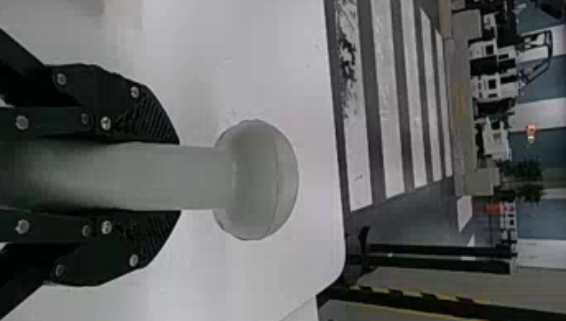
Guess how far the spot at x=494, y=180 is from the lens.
About 7140 millimeters from the camera.
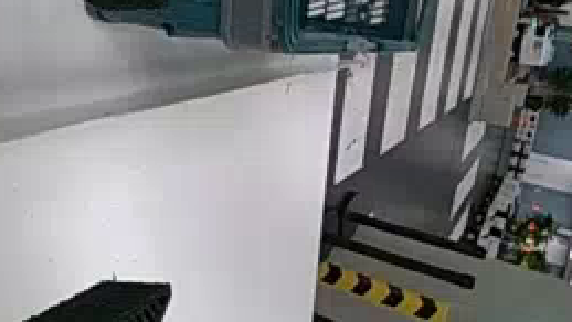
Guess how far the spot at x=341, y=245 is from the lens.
About 2687 millimeters from the camera.
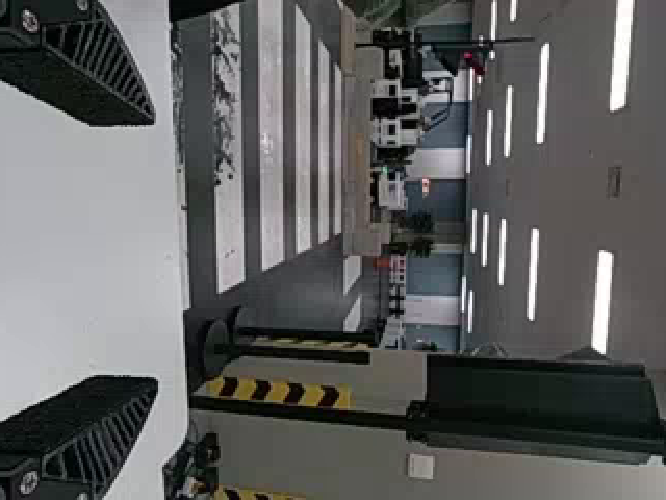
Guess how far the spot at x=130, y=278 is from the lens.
About 602 millimeters from the camera.
